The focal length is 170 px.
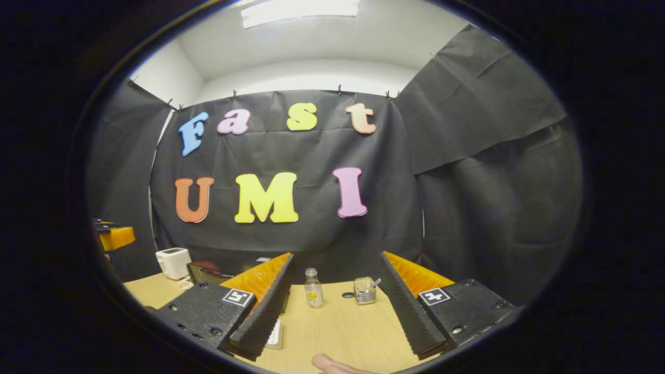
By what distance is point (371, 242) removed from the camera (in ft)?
2.774

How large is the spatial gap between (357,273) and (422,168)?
0.766 metres

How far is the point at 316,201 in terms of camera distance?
2.773ft

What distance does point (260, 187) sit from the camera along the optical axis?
0.818 meters

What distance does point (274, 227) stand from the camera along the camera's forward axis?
789 millimetres

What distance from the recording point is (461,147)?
0.575 m

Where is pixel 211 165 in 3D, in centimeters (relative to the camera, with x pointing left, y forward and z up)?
(72.2, 78.2, 17.0)

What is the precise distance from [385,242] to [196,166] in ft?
4.057

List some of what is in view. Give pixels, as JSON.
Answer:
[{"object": "oven", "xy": [205, 272]}, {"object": "small glass bottle", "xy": [312, 288]}, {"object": "spoon", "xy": [377, 282]}]

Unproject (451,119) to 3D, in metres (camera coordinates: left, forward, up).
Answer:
(-0.589, 0.602, 0.403)

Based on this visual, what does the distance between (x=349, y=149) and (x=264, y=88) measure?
885 mm

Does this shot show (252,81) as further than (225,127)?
Yes

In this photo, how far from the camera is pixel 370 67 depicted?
124.7 cm

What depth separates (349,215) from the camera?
84.8 centimetres

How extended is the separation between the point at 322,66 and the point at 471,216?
5.860 feet

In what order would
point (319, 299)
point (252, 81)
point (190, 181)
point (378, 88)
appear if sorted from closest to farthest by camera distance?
point (319, 299) → point (190, 181) → point (252, 81) → point (378, 88)

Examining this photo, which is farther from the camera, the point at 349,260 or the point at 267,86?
the point at 267,86

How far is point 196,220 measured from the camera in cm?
69.6
